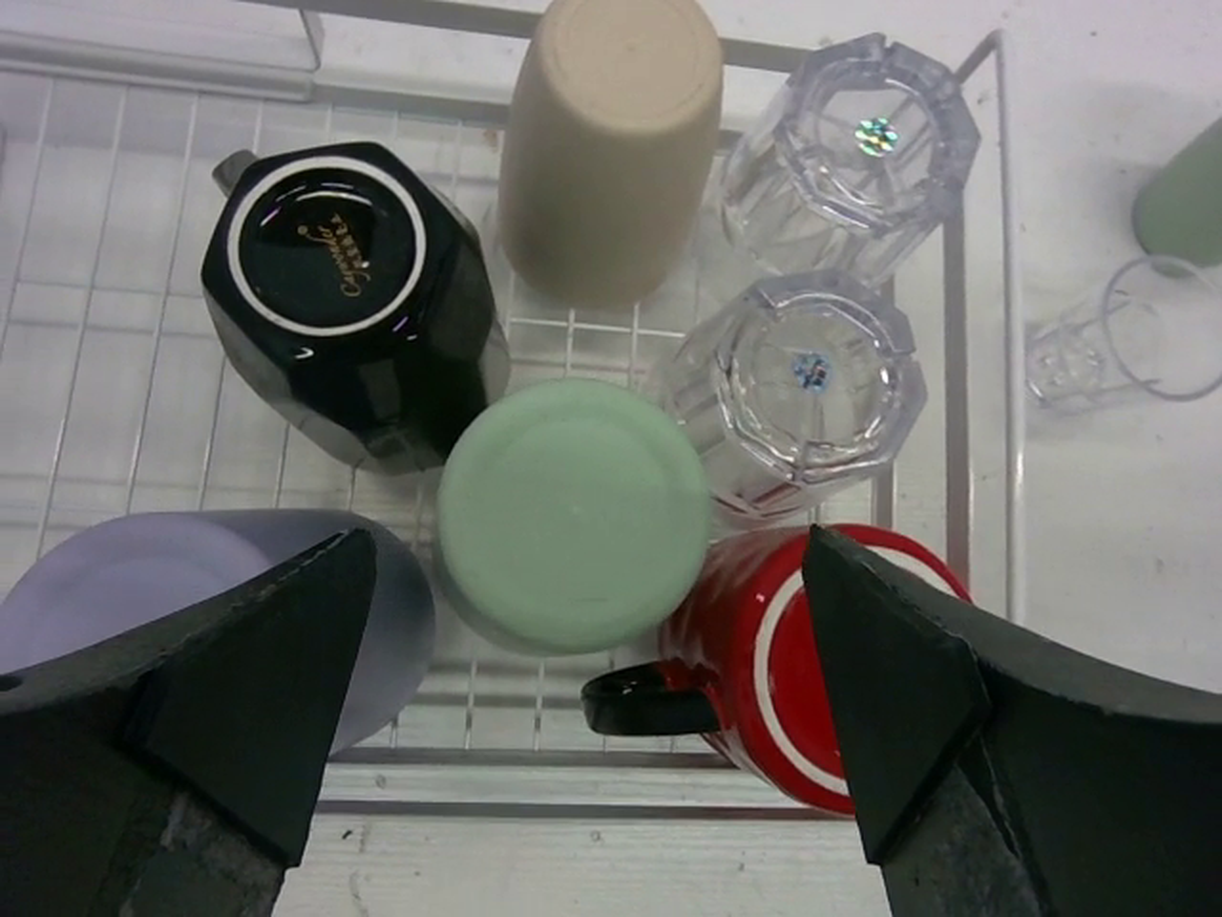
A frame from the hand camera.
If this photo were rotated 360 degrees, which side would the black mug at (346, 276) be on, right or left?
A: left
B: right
A

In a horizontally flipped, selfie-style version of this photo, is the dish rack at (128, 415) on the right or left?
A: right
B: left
A

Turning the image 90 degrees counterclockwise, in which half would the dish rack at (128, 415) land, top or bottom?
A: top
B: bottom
B

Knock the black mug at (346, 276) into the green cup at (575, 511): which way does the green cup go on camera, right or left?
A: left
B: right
B

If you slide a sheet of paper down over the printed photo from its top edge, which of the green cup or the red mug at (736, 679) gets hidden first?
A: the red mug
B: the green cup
B

